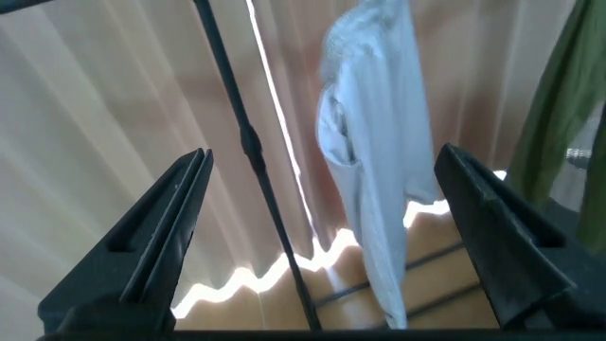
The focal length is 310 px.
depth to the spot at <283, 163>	90 centimeters
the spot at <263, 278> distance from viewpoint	118 centimeters
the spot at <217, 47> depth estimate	44 centimeters
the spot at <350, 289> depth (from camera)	111 centimeters
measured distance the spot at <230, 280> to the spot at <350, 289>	44 centimeters
